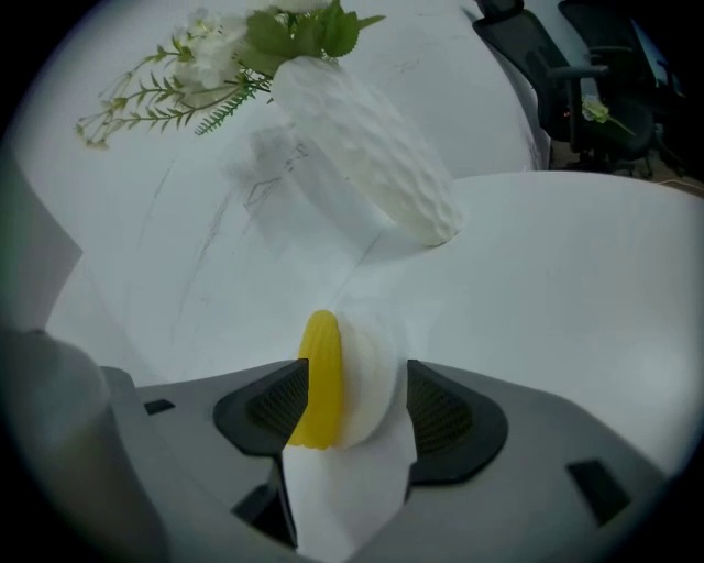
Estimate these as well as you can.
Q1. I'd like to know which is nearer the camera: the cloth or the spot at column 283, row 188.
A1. Not in view.

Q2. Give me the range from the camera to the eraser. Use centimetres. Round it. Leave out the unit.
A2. Not in view.

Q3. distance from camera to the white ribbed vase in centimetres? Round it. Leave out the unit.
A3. 10

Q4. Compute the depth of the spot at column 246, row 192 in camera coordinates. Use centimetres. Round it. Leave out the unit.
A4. 19

